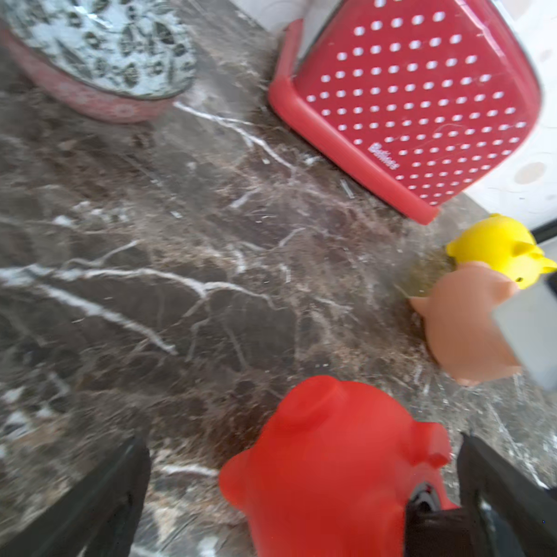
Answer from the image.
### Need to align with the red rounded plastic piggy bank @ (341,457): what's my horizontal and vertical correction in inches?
0.7 inches right and 1.6 inches down

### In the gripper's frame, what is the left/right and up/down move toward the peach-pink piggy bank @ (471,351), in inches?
6.7 inches right and 4.5 inches down

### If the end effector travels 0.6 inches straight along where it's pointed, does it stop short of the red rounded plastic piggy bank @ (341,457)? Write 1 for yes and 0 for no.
1

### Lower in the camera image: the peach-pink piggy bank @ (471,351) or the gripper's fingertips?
The gripper's fingertips

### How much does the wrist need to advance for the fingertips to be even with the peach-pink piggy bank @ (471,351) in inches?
Roughly 7.3 inches

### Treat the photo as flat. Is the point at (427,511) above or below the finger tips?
Below

